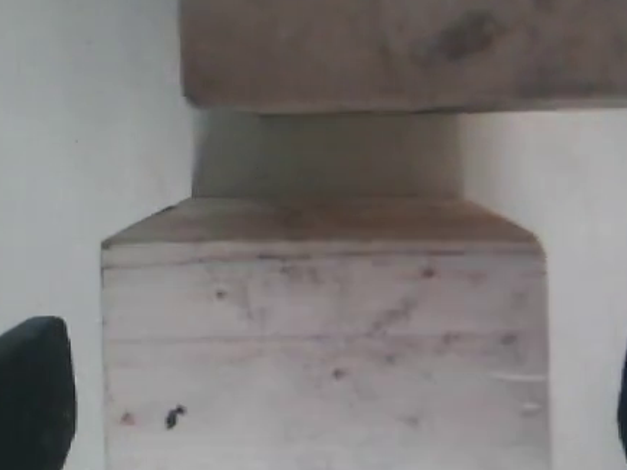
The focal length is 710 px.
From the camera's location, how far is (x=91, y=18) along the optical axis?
147mm

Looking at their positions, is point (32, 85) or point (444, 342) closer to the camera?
point (444, 342)

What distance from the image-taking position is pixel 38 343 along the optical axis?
110 millimetres

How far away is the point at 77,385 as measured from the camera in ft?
0.520

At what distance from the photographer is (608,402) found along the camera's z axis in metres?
0.153

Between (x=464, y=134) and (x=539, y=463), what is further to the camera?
(x=464, y=134)

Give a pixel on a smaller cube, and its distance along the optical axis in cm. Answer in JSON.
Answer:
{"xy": [322, 346], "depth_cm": 8.9}

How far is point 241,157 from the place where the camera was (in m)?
0.150

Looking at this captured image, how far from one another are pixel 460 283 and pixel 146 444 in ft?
0.144

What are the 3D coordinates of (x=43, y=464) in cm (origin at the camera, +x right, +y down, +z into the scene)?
(-4.1, 3.5, 11.5)

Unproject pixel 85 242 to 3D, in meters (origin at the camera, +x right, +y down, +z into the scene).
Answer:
(-0.048, 0.001, 0.154)

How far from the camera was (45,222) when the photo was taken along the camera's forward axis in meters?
0.154

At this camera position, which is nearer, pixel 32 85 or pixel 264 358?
pixel 264 358

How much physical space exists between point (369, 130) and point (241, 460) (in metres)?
0.077

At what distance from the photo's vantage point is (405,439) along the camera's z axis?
9.1 cm

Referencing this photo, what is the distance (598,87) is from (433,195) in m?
0.074

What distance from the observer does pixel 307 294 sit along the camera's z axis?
8.8cm
